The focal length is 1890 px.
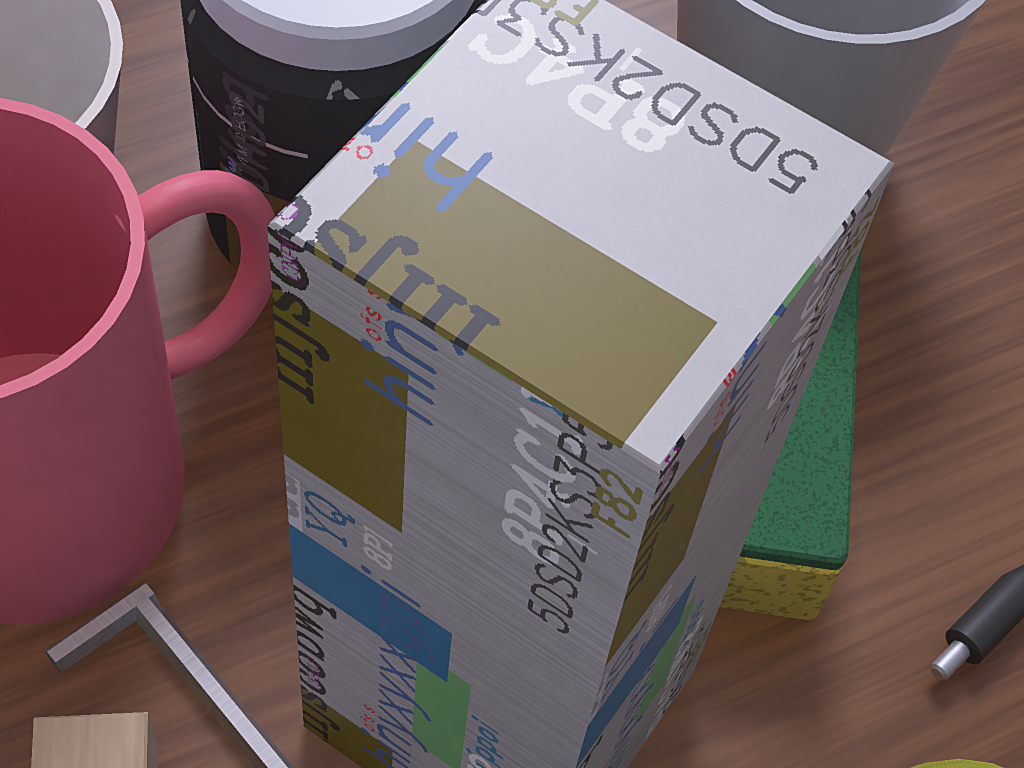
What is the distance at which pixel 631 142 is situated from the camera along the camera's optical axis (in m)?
0.30

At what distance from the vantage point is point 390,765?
17.79 inches

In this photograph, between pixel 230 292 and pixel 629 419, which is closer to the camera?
pixel 629 419

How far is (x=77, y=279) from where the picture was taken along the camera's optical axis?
482 millimetres

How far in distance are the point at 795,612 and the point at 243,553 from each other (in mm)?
145

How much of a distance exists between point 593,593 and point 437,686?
0.09 meters

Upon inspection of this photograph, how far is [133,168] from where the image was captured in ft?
1.83

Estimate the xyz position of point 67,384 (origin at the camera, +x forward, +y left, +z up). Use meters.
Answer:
(0.399, 0.094, 0.000)

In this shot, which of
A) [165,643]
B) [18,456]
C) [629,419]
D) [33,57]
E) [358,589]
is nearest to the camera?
[629,419]

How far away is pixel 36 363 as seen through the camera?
51.6 cm

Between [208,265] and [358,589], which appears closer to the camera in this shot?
[358,589]

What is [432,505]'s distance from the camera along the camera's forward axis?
327mm

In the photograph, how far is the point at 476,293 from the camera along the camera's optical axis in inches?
11.16

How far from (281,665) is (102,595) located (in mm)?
49

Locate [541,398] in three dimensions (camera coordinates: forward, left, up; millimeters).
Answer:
(276, -4, -2)

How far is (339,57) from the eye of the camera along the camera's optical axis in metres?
0.44

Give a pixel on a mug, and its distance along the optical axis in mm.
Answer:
(114, 384), 416 mm

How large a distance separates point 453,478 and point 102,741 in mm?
167
